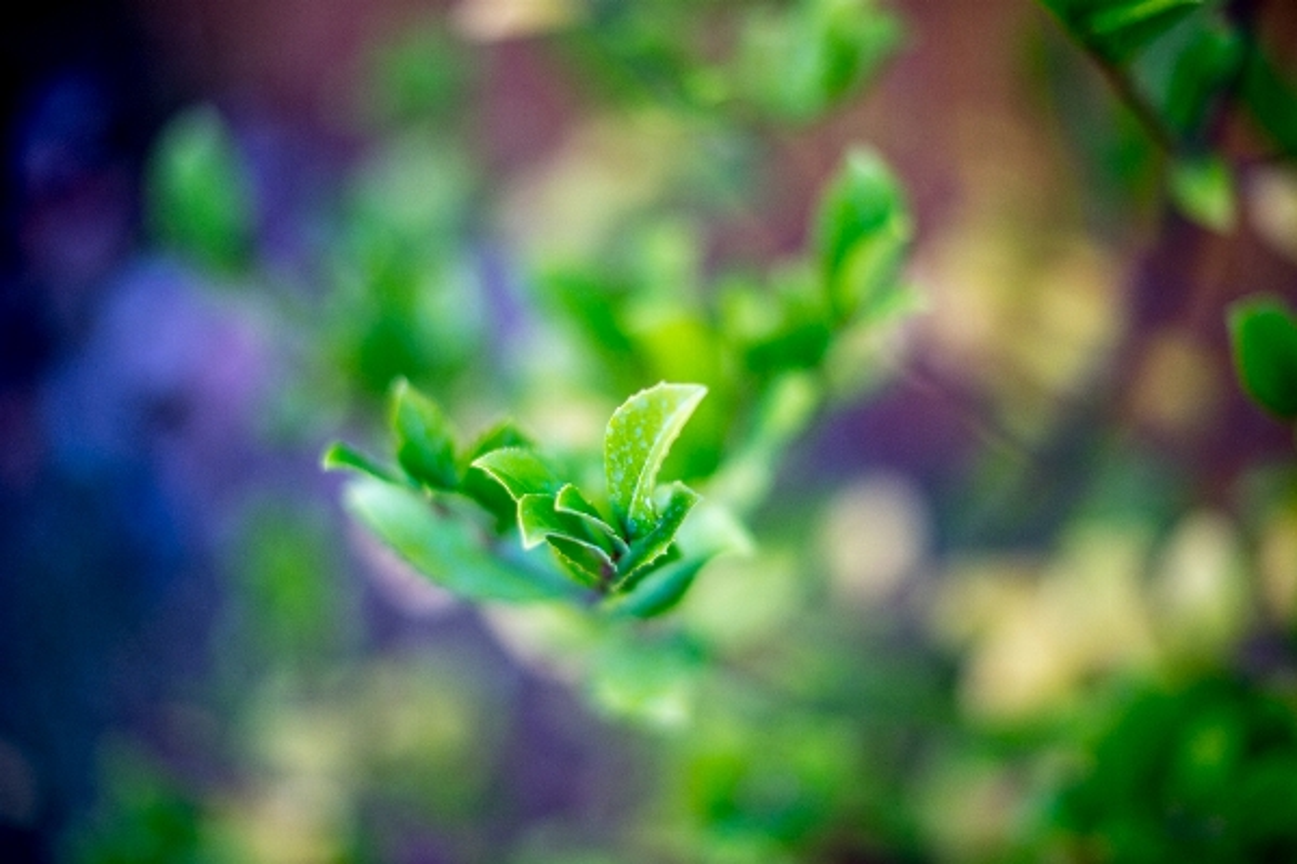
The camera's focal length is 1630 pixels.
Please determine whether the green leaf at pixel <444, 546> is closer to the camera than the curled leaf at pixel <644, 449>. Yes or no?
no
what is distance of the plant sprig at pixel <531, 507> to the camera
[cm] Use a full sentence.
The z-distance from the camera to the plant sprig at pixel <531, 507> is 20.1 cm.
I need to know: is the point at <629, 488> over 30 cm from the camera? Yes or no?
no
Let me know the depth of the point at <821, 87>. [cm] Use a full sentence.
The estimated depth of the point at <821, 87> from the camera is 26.9 cm.
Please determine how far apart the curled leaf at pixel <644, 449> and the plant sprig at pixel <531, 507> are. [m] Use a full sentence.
Measured point to point, the curled leaf at pixel <644, 449> and the plant sprig at pixel <531, 507> are 0.016 m apart.
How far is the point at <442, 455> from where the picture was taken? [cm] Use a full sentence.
Measured from the camera, the point at <442, 455> is 21.8 cm away.
